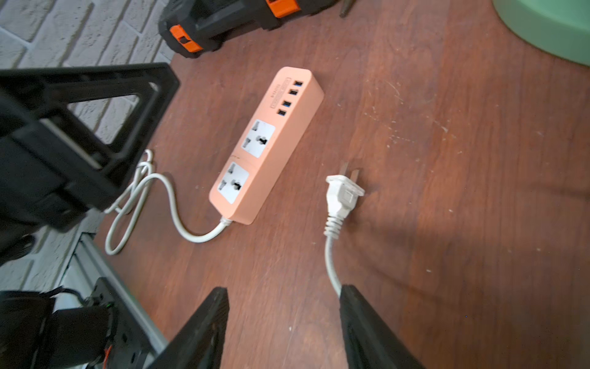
Could you tell me whether the salmon-pink rectangular power strip would fit into a gap 0.9 inches wide?
[A] No [B] Yes
A
What is the length of the salmon-pink rectangular power strip at its widest or tallest, whichever is longer?
[A] 3 inches [B] 6 inches [C] 13 inches
B
closer to camera: the salmon-pink rectangular power strip or the plug at (343, 194)?
[A] the plug [B] the salmon-pink rectangular power strip
A
